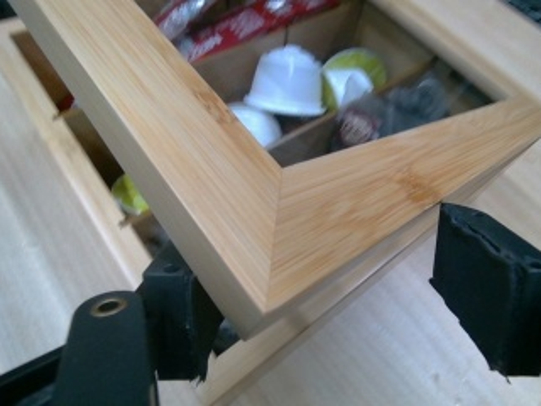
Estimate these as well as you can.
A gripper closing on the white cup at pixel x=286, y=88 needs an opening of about 40 millimetres.
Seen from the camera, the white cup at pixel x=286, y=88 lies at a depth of 215 millimetres.
